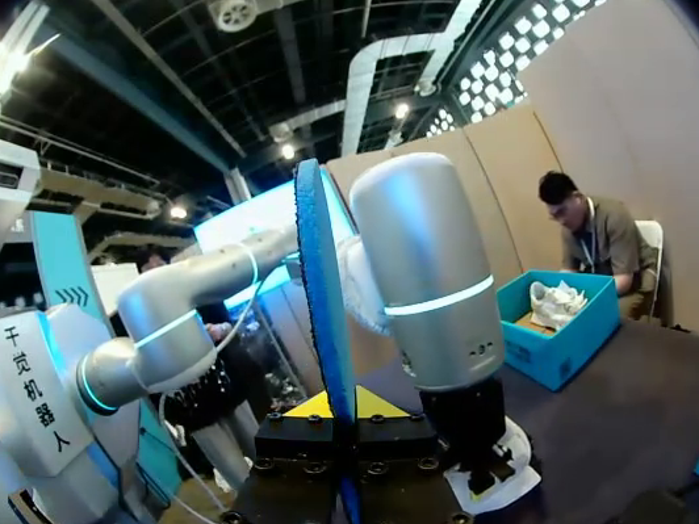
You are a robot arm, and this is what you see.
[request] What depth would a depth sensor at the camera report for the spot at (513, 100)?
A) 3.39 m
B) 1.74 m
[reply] A
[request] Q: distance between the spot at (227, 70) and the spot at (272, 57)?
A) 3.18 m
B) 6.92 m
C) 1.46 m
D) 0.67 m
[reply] D
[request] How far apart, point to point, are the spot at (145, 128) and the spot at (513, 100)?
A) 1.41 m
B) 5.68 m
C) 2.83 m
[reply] B
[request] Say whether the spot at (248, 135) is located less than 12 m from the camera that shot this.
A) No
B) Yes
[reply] B
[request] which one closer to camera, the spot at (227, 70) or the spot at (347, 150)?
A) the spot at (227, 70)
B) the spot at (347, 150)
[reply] A
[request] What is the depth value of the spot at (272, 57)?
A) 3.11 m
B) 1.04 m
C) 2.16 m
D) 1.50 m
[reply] A
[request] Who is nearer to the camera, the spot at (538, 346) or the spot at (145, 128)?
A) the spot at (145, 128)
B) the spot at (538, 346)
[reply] B
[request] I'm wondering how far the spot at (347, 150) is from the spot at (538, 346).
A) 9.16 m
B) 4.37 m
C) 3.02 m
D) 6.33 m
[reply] D
